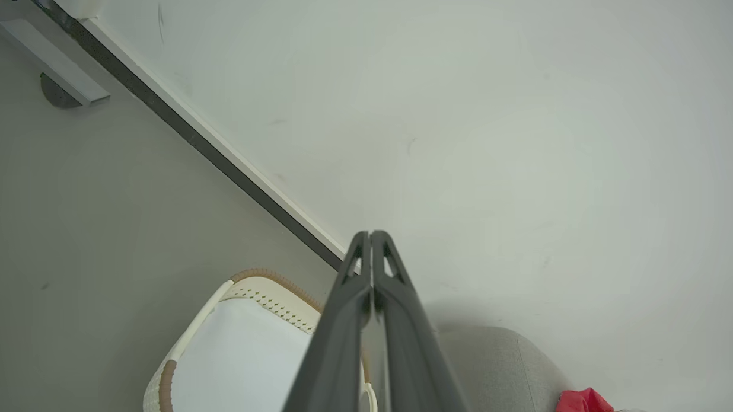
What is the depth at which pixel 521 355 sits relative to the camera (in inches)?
22.67

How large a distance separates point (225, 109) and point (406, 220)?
44.6 cm

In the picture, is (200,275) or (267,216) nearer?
(200,275)

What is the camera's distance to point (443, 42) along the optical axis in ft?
1.522

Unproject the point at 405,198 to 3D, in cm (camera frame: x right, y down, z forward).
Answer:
(8.5, -1.6, 62.9)

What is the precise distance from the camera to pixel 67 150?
0.444m

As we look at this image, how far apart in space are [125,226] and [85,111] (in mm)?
234

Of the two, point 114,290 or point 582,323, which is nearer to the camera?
point 114,290

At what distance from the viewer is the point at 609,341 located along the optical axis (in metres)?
0.763

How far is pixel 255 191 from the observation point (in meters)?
0.675

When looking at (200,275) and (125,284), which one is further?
(200,275)

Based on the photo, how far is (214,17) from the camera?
49.4 centimetres

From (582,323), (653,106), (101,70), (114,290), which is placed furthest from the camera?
(582,323)

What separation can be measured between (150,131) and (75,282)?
327mm

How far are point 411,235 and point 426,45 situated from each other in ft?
1.278

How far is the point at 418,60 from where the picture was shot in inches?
19.00

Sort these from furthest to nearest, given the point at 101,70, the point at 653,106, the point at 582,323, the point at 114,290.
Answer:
the point at 582,323
the point at 101,70
the point at 653,106
the point at 114,290

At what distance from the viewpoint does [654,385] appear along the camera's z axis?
82.6 cm

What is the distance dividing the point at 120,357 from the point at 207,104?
0.463 meters

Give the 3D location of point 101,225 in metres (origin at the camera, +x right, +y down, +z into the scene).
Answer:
(-0.410, 0.030, 0.430)

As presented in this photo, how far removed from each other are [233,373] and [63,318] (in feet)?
0.750

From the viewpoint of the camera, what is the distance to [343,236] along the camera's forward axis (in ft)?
2.347

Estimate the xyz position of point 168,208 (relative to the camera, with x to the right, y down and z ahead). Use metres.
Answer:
(-0.365, 0.005, 0.524)
